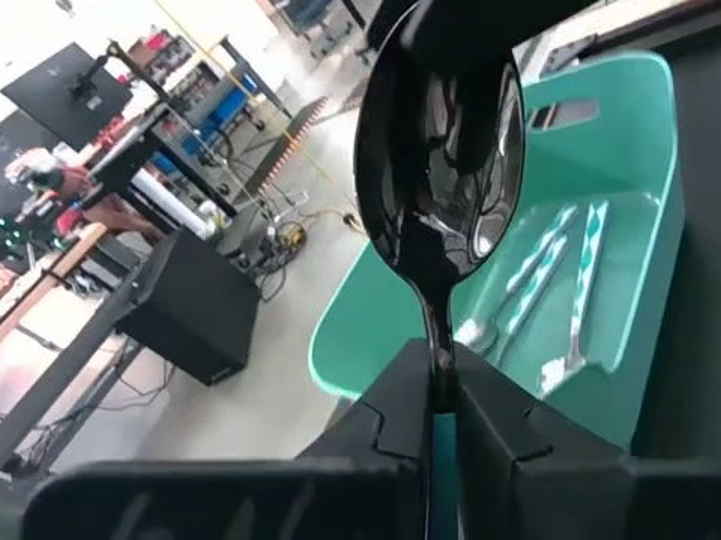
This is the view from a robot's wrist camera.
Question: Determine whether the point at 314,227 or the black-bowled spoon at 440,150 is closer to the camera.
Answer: the black-bowled spoon at 440,150

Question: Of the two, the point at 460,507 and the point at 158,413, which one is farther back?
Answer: the point at 158,413

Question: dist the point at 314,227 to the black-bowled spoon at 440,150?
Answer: 283 cm

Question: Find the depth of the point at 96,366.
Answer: 282 cm

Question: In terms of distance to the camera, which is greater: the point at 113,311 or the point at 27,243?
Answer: the point at 27,243

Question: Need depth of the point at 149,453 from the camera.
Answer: 235 cm

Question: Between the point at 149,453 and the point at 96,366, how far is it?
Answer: 75 cm

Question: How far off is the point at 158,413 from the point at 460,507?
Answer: 278 cm

